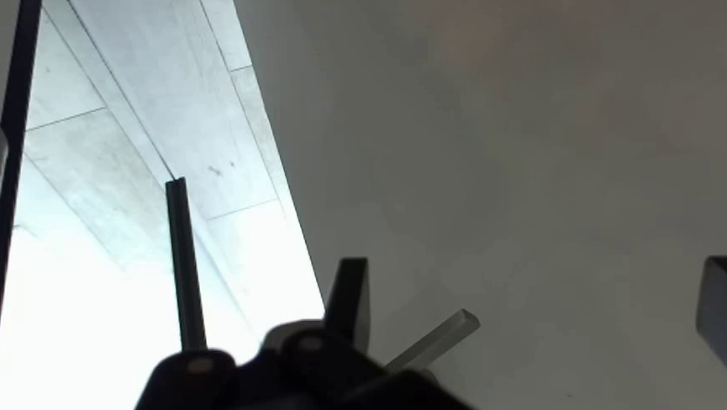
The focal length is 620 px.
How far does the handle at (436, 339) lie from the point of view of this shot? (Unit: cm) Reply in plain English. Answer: Somewhere near 43.7 centimetres.
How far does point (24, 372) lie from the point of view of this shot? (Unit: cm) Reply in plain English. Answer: Somewhere near 169.7 centimetres.
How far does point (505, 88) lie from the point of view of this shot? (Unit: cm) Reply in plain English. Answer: Somewhere near 50.6 centimetres.
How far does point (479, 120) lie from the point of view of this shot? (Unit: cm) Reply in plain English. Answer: Somewhere near 52.3 centimetres.
